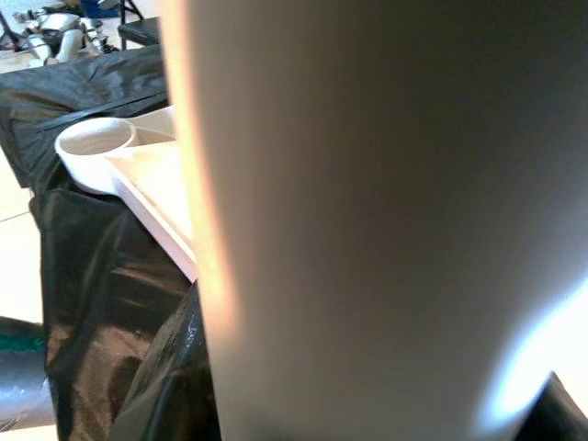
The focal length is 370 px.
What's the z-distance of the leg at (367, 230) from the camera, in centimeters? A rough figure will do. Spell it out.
five centimetres
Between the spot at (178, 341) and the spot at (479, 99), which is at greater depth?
the spot at (178, 341)
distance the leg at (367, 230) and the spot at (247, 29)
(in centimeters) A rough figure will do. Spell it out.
three centimetres
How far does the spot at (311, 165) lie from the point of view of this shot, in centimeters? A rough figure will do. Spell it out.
five centimetres
